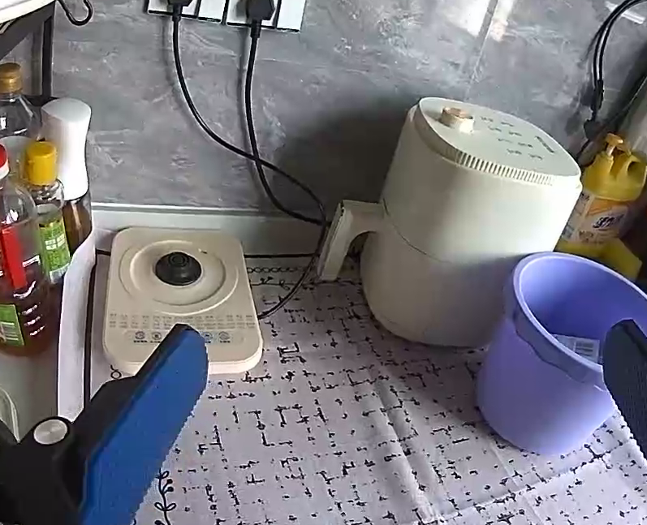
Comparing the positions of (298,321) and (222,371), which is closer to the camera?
(222,371)

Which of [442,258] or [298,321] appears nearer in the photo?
[442,258]

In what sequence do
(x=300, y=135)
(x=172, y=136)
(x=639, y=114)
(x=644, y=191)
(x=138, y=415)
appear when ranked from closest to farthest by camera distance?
(x=138, y=415)
(x=172, y=136)
(x=300, y=135)
(x=639, y=114)
(x=644, y=191)

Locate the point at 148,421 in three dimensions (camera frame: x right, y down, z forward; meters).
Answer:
(-0.038, 0.034, 0.098)

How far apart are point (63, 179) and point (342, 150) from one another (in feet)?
1.189

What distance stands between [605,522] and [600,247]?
56.7 centimetres

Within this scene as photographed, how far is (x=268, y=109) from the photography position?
59.4cm

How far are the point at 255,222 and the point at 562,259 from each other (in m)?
0.400

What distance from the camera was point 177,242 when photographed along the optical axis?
62.8 cm

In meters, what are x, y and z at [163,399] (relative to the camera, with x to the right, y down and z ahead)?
(-0.036, 0.031, 0.105)

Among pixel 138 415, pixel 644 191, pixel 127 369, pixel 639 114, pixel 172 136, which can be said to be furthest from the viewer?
pixel 644 191

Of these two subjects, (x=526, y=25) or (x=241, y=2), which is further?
(x=526, y=25)

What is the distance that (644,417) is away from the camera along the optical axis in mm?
88

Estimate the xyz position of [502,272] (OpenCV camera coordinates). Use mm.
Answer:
(198, 14, 534)

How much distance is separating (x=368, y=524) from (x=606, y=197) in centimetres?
66.3

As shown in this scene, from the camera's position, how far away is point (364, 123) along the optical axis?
2.108 ft

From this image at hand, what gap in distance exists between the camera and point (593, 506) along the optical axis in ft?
1.442

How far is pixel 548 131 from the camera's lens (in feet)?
2.409

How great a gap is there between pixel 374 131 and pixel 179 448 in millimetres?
463

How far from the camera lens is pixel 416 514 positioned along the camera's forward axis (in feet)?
1.384

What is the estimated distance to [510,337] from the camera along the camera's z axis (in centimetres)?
46.1

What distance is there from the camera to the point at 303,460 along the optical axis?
0.458 meters

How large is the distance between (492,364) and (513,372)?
0.134 feet
